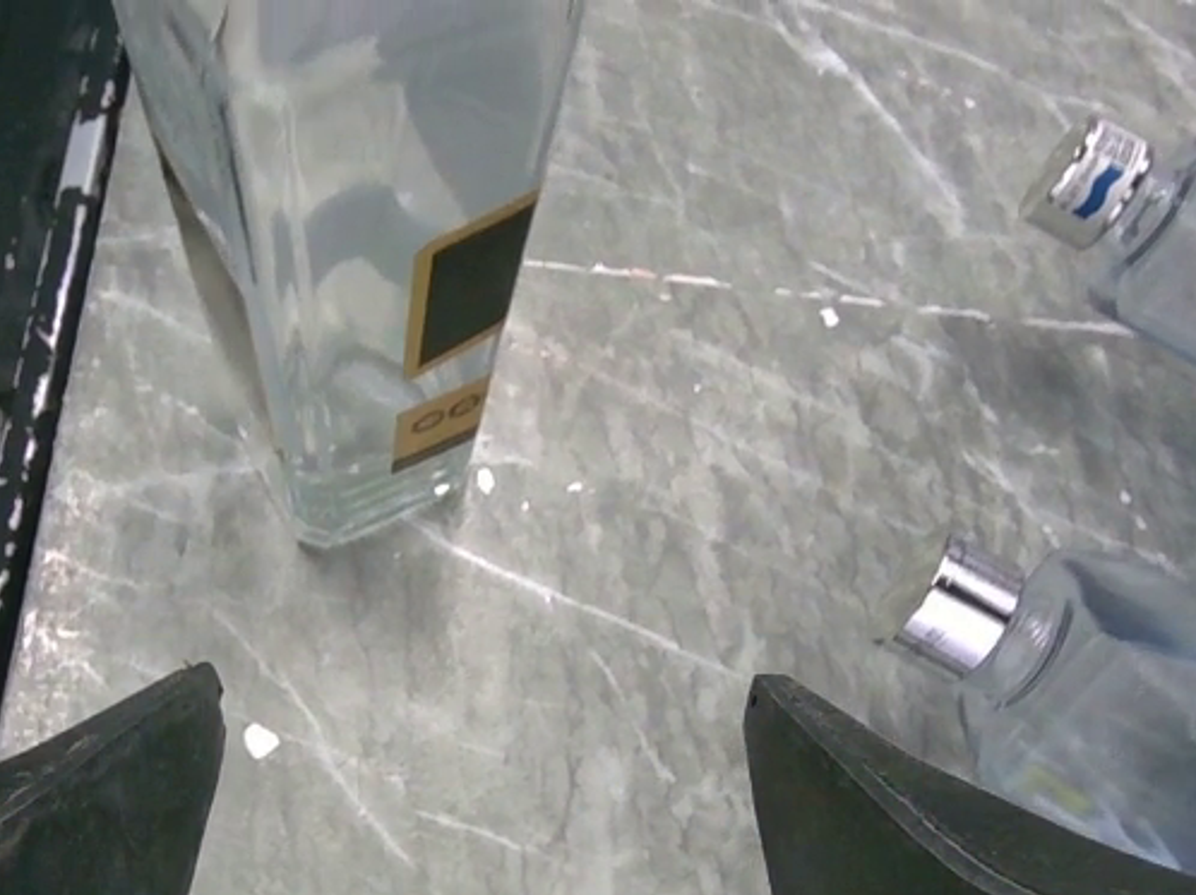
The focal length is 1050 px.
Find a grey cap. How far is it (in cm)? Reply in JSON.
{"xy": [1096, 166], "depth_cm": 30.3}
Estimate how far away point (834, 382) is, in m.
0.365
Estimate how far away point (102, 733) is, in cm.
11.7
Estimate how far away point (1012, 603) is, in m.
0.250
